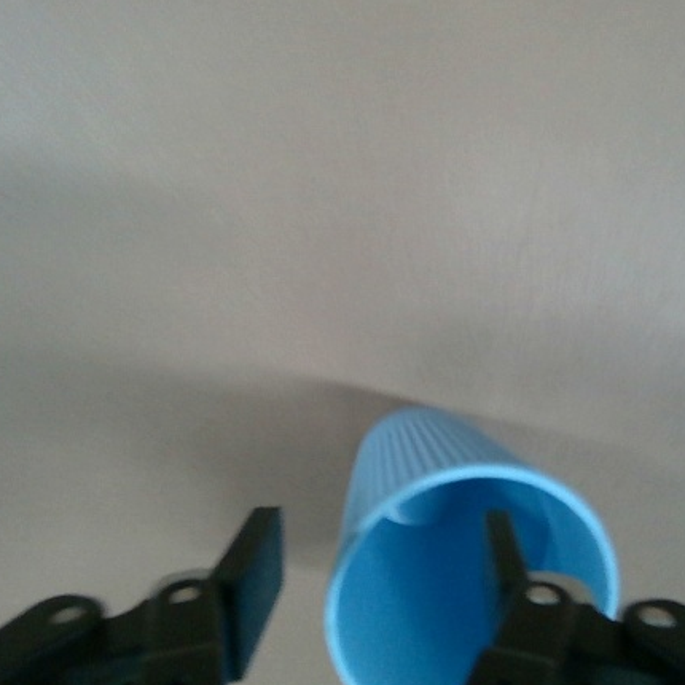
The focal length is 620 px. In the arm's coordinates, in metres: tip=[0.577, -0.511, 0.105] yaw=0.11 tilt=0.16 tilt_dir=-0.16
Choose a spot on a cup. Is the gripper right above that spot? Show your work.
Cup: pixel (410, 620)
Going straight down, the gripper lands at: (361, 464)
Offset right in the picture ≈ 0.011 m
Offset up in the picture ≈ -0.033 m
Picture right, in the arm's axes = (cos(yaw), sin(yaw)) = (cos(0.11), sin(0.11)) = (0.994, 0.110)
Picture up, in the arm's axes = (-sin(yaw), cos(yaw)) = (-0.110, 0.994)
Move = offset right × picture right + offset up × picture up = 0.011 × (0.994, 0.110) + (-0.033) × (-0.110, 0.994) = (0.015, -0.032) m
Target = tip + move = (0.577, -0.511) + (0.015, -0.032) = (0.592, -0.543) m
Length of the move = √(0.015² + (-0.032)²) = 0.035 m
Lined up (within 0.02 m)? 0.035 ≥ 0.02, so no
